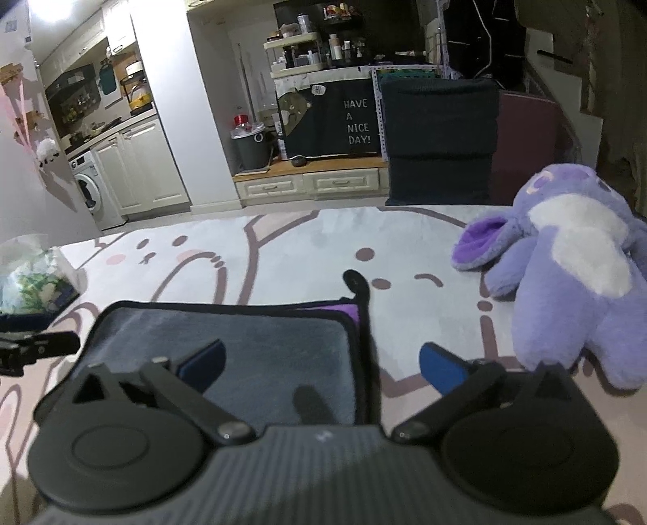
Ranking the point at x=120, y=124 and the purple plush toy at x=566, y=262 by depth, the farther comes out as the point at x=120, y=124.
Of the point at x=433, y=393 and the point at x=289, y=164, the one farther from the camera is the point at x=289, y=164.
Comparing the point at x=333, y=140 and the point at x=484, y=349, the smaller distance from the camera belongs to the point at x=484, y=349.
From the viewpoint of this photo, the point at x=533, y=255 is twenty centimetres away.
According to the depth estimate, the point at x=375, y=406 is nineteen centimetres from the camera.
